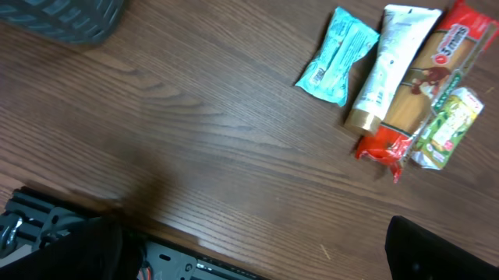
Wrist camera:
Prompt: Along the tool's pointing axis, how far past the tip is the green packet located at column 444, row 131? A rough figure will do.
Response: 12 inches

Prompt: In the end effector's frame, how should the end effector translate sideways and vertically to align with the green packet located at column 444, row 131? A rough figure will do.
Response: 12 inches right / 4 inches down

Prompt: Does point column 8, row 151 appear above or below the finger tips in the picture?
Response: above

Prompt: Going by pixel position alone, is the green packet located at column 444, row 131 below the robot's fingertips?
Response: no

